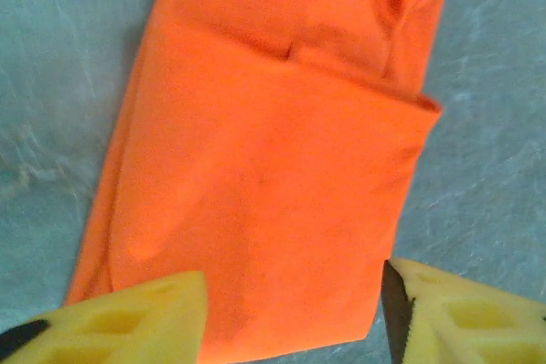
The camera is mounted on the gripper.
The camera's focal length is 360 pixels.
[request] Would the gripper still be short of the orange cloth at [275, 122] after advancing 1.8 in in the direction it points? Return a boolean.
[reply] True
